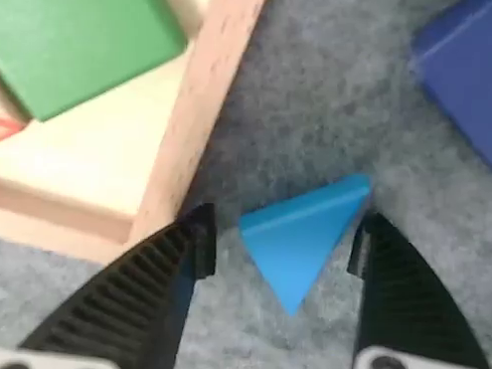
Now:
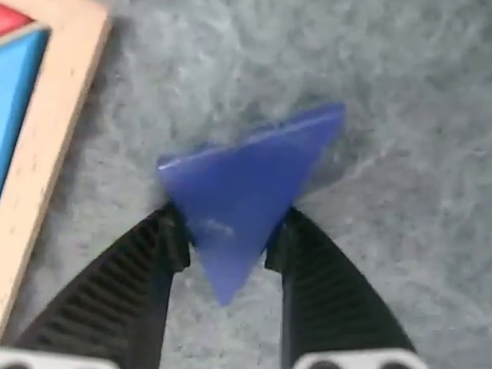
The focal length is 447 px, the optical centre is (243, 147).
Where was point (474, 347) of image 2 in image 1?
out of view
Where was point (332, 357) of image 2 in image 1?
on the gripper
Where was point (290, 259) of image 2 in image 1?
on the gripper
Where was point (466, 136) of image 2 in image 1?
out of view
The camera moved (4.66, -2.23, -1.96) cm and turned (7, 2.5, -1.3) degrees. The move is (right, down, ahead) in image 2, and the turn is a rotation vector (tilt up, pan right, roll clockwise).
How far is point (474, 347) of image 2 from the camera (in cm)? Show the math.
Same point in image 1: out of view, so can't triangulate
Depth: about 13.8 cm
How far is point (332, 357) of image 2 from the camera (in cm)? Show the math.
Same point in image 1: it moves with the camera, so can't triangulate
Depth: about 7.5 cm
